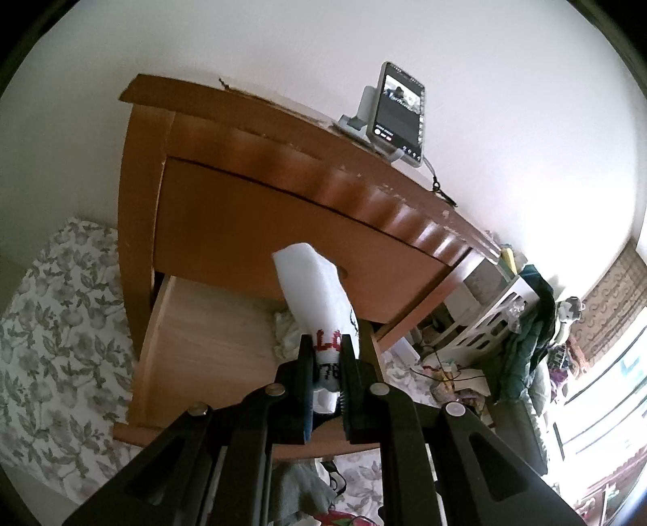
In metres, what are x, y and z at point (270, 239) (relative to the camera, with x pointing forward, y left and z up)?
(0.253, 0.054, 0.040)

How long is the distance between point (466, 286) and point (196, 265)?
32.28 inches

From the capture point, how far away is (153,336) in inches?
9.21

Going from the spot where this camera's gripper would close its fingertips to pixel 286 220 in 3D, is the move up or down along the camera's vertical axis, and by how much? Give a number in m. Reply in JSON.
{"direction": "up", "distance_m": 0.092}

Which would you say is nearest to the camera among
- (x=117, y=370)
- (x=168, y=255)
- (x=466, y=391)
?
(x=168, y=255)

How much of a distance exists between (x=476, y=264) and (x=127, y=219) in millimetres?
455

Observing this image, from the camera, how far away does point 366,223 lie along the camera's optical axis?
0.256 meters

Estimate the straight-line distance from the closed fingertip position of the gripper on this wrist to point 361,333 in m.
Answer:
0.328

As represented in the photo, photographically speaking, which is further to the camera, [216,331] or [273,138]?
[216,331]

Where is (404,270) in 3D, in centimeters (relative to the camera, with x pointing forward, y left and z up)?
(31.9, -11.1, 1.0)

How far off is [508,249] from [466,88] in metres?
0.510

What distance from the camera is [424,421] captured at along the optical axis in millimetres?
64

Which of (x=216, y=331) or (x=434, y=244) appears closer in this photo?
(x=434, y=244)

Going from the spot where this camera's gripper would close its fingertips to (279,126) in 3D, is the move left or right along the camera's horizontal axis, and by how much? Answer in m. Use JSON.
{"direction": "left", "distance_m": 0.031}

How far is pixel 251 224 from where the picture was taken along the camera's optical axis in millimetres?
237

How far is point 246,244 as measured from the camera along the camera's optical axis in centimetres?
25.3

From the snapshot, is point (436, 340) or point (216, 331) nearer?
point (216, 331)

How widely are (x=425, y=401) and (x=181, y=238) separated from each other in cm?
78.7

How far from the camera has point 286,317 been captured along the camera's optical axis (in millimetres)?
422

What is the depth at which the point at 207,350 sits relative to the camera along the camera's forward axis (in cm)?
32.0

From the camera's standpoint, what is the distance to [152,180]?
0.174 metres

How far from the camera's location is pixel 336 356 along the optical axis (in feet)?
0.349

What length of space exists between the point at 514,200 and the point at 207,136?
0.994 m

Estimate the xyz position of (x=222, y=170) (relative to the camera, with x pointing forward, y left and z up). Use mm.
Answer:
(190, 87, 94)

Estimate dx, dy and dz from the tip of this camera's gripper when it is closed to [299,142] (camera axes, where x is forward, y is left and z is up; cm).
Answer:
(3.3, 1.7, 13.5)

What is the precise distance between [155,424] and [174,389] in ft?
0.187

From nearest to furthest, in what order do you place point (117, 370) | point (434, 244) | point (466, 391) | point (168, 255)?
point (168, 255), point (434, 244), point (117, 370), point (466, 391)
